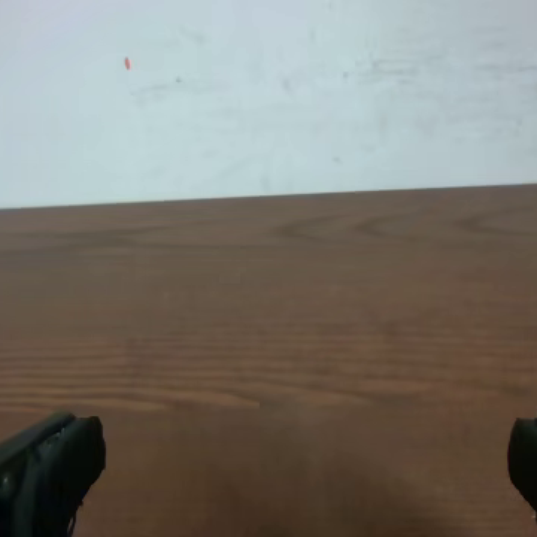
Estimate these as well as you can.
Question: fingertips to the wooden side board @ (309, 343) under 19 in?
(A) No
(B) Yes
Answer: B

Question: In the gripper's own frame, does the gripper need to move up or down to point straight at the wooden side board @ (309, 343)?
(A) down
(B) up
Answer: A

